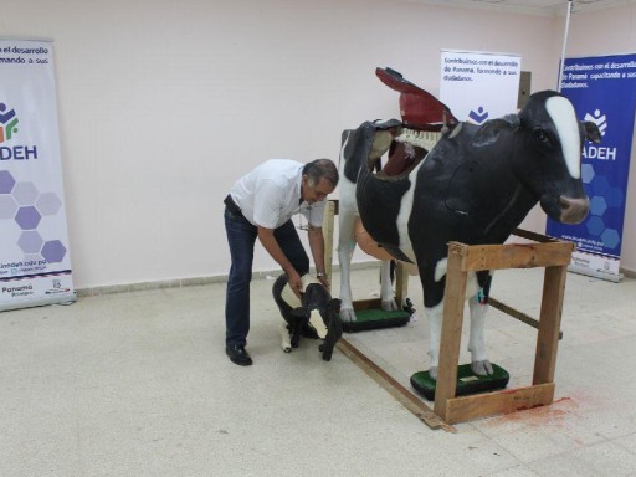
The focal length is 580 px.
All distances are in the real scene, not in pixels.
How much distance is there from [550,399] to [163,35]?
3.56 meters

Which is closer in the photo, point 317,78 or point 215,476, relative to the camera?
point 215,476

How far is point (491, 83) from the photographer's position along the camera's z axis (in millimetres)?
4949

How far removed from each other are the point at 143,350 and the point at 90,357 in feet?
0.96

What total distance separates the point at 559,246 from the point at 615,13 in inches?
142

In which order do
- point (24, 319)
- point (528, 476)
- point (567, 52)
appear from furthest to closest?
1. point (567, 52)
2. point (24, 319)
3. point (528, 476)

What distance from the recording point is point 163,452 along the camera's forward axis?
2357 millimetres

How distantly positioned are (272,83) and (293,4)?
0.65m

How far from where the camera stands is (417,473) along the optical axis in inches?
87.3

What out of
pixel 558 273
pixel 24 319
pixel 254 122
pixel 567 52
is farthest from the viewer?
pixel 567 52

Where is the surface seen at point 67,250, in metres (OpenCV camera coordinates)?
(-1.85, 0.09, 4.27)

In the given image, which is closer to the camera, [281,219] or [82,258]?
[281,219]

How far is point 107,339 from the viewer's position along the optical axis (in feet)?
11.7

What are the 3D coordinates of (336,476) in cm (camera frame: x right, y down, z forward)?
(7, 91, 220)

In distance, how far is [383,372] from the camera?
3.08 meters

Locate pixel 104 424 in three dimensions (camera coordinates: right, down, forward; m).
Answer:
(-0.95, 0.83, 2.57)

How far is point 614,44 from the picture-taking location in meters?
5.09

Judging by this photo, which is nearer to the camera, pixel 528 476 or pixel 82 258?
pixel 528 476

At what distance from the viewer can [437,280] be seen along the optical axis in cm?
265

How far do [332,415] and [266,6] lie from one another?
10.7 ft

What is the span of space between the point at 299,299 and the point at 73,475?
1.45 meters

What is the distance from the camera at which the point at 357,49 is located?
4.88m

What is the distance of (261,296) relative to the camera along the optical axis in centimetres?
446
